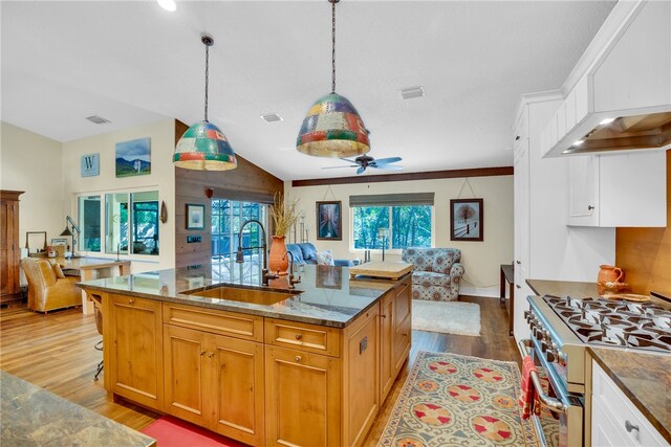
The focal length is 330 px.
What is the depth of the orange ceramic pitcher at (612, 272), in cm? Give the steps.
Endpoints: (597, 275), (624, 275)
True size ~ 18.0 cm
Apparent size = 624 - 597 = 27 px
Distance from the camera = focal length * true size / apparent size = 330 * 18.0 / 27 = 220.0 cm
